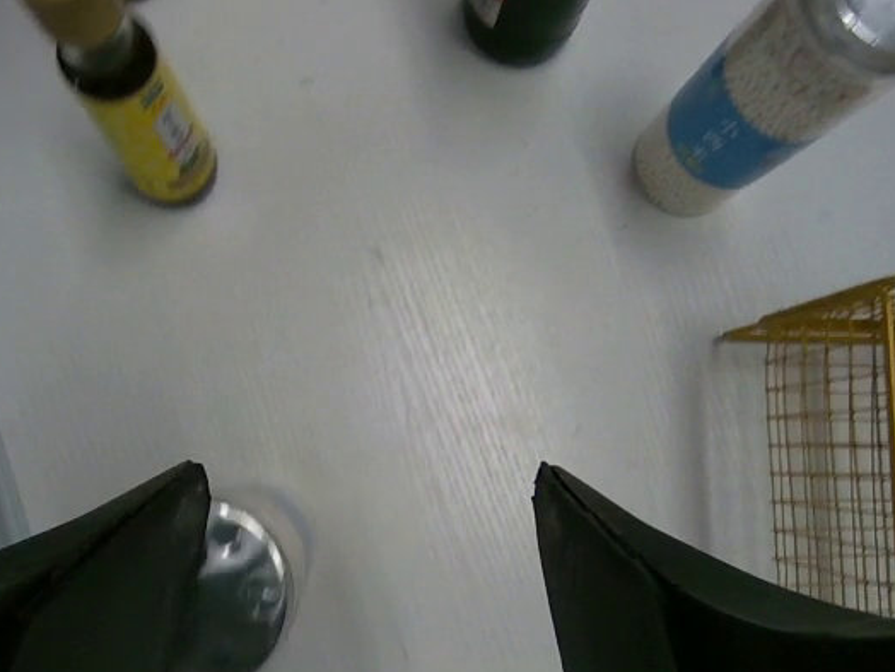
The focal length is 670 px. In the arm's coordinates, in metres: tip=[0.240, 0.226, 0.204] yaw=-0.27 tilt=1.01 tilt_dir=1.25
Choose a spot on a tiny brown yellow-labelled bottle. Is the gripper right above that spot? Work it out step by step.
Tiny brown yellow-labelled bottle: pixel (111, 62)
Going straight down, the gripper lands at: (351, 483)
Gap right in the picture ≈ -0.090 m
Gap up in the picture ≈ 0.145 m
Picture right, in the arm's axes = (cos(yaw), sin(yaw)) = (cos(-0.27), sin(-0.27)) = (0.964, -0.267)
Picture up, in the arm's axes = (-sin(yaw), cos(yaw)) = (0.267, 0.964)
Move = gap right × picture right + gap up × picture up = -0.090 × (0.964, -0.267) + 0.145 × (0.267, 0.964) = (-0.048, 0.164) m
Target = tip + move = (0.240, 0.226) + (-0.048, 0.164) = (0.192, 0.390) m
Distance to move = √((-0.048)² + 0.164²) = 0.171 m
Lined up (within 0.02 m)? 0.171 ≥ 0.02, so no
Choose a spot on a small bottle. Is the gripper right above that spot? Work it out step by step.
Small bottle: pixel (521, 23)
Going straight down, the gripper lands at: (351, 483)
Gap right in the picture ≈ 0.078 m
Gap up in the picture ≈ 0.227 m
Picture right, in the arm's axes = (cos(yaw), sin(yaw)) = (cos(-0.27), sin(-0.27)) = (0.964, -0.267)
Picture up, in the arm's axes = (-sin(yaw), cos(yaw)) = (0.267, 0.964)
Move = gap right × picture right + gap up × picture up = 0.078 × (0.964, -0.267) + 0.227 × (0.267, 0.964) = (0.136, 0.198) m
Target = tip + move = (0.240, 0.226) + (0.136, 0.198) = (0.376, 0.424) m
Distance to move = √(0.136² + 0.198²) = 0.240 m
Lined up (within 0.02 m)? 0.240 ≥ 0.02, so no
